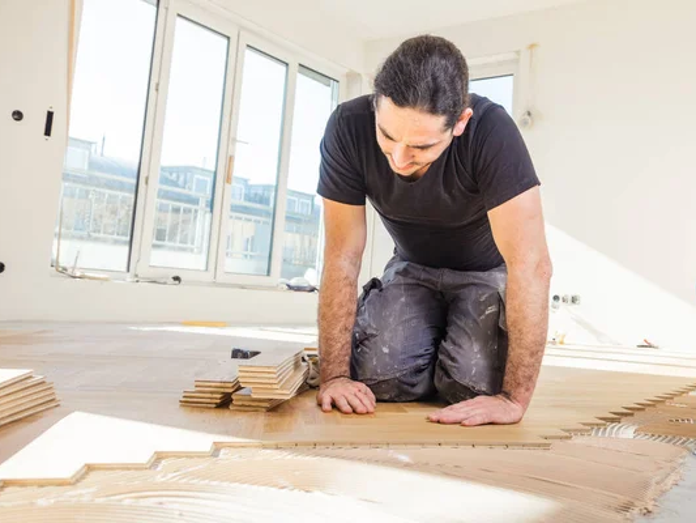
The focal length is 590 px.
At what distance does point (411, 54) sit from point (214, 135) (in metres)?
4.00

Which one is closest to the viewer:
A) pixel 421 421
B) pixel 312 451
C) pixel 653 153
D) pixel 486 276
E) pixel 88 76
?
pixel 312 451

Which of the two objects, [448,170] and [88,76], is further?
[88,76]

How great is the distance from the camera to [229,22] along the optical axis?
5.10 metres

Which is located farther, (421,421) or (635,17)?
(635,17)

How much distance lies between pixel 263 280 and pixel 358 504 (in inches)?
187

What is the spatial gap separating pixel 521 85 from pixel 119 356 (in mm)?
4658

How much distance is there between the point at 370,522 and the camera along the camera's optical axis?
75 cm

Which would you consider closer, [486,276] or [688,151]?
[486,276]

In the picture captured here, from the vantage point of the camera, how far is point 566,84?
5391 millimetres

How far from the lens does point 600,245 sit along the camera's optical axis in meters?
5.14

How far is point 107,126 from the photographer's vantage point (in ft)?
14.2

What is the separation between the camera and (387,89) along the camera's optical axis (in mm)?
1326

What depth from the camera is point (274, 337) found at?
3.70m

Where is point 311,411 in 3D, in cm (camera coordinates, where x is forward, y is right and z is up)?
(147, -9, -37)

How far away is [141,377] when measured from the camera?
6.04 ft

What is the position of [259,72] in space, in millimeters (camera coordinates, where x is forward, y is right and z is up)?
(5443, -821, 1747)

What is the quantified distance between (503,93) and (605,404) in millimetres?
4705

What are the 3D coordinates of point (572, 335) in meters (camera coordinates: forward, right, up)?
(5.17, 2.00, -0.66)

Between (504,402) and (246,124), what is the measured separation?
4.35m

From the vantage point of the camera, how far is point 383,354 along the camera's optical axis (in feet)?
5.72

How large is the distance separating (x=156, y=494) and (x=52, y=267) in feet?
12.0

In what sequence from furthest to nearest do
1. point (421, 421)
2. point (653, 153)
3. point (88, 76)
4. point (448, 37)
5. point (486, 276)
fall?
1. point (448, 37)
2. point (653, 153)
3. point (88, 76)
4. point (486, 276)
5. point (421, 421)
